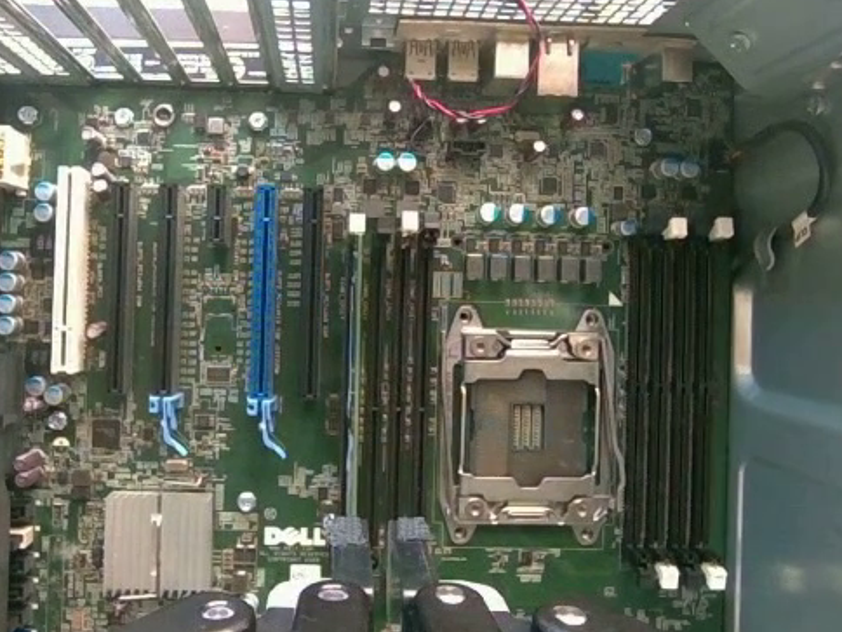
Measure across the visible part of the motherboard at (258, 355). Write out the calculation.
True span ≈ 27.9 cm
Endpoints: (26, 355), (663, 356)
Span in pixels = sqrt((663 - 26)^2 + (356 - 355)^2) = 637 px
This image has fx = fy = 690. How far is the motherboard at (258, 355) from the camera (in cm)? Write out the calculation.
Distance = focal length * true span / span in pixels = 690 * 27.9 / 637 = 30.2 cm
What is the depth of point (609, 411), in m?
0.30
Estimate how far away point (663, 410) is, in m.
0.30
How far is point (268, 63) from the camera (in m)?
0.27
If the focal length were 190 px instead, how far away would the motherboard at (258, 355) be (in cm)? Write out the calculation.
Distance = focal length * true span / span in pixels = 190 * 27.9 / 637 = 8.3 cm
